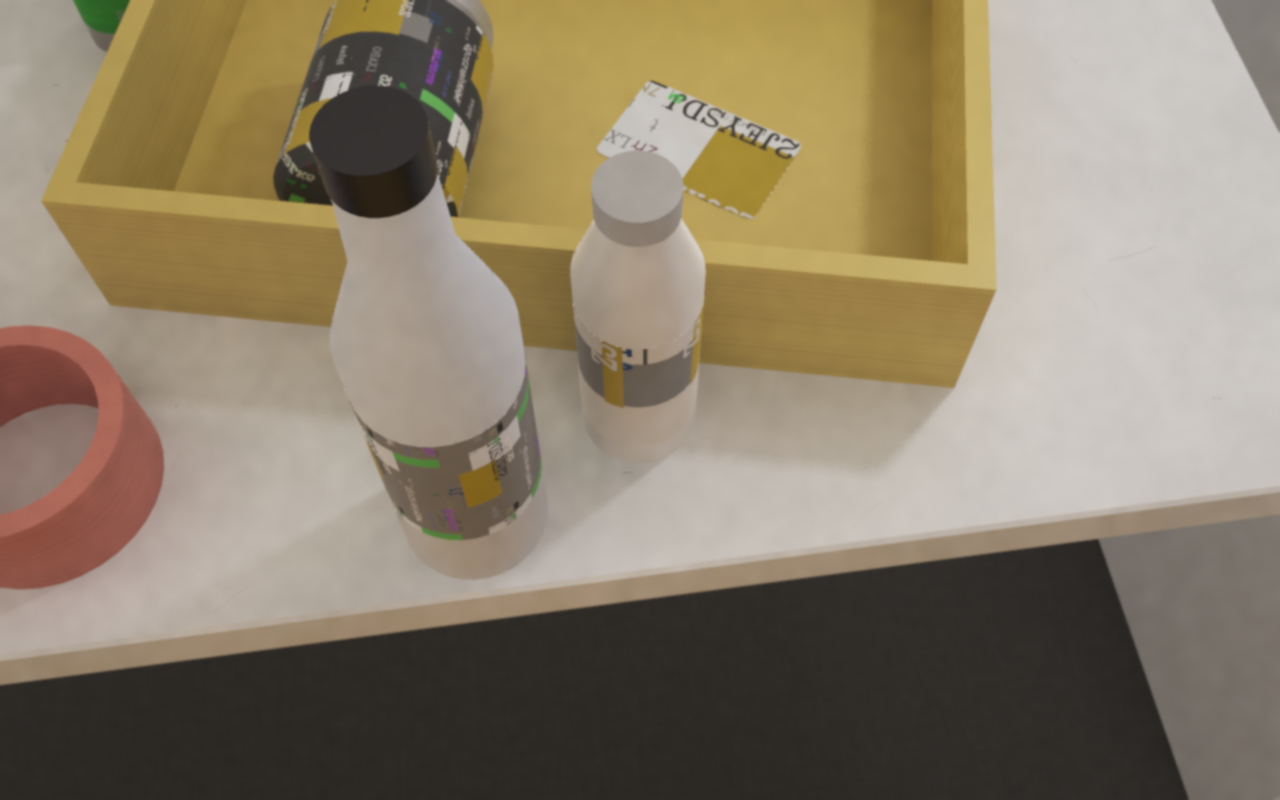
Operator: I want to know how far the card located at (704, 147) is from the camera.
Robot: Around 0.609 metres
Operator: I want to know how far the surface at (268, 174) is from the camera.
Robot: Around 0.602 metres
Operator: I want to know how far the surface at (1278, 522) is from the camera.
Robot: Around 1.136 metres
